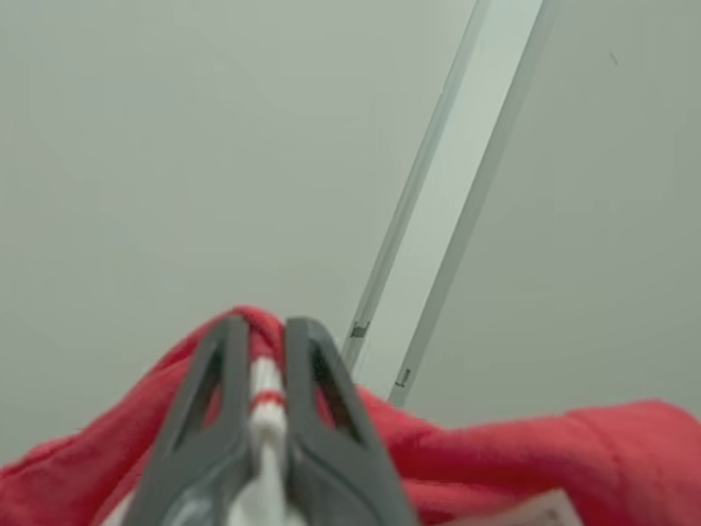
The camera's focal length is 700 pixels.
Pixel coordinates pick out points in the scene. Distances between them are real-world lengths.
Length of the straight line joining pixel (32, 26) and pixel (318, 268)? Reply in plain English.

Estimated: 633mm.

Where along the depth axis is pixel (121, 275), counting from the camera? Reply in plain English.

Roughly 848mm.

What's the depth to pixel (318, 268)? Reply in plain English.

It's 1188mm away.

Depth estimate for pixel (323, 134), please. Reply in plain English.

The camera is 1084mm from pixel (323, 134).

What depth would a depth sensor at the camera report for pixel (112, 295)? Reply in plain English.

That's 845mm.

What distance is pixel (42, 55) from the camera at? Reply in plain English.

About 677mm.

What is the depth value of pixel (32, 26)? Reply in plain English.

658mm, roughly.

i need the depth for pixel (415, 109)
Reply in plain English.

Around 1267mm.

